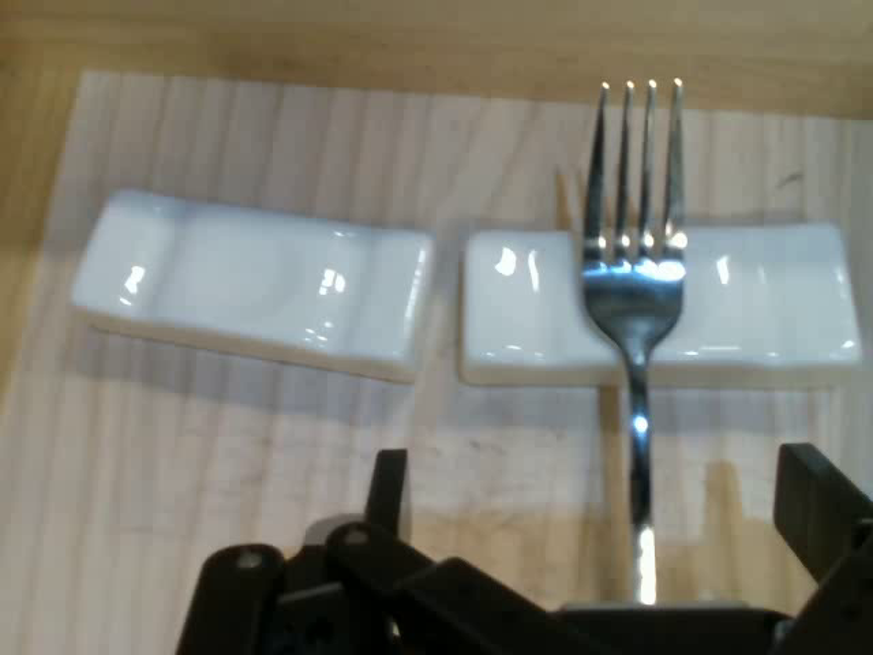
<question>More than 60 mm wide: is that true of the white block at (298, 289)?</question>
<answer>no</answer>
<question>Tell me how long the white block at (298, 289) is, end to end. In mm, please.</question>
<answer>104 mm</answer>
<question>For this image, determine the depth of the white block at (298, 289). In mm, please.</question>
<answer>240 mm</answer>
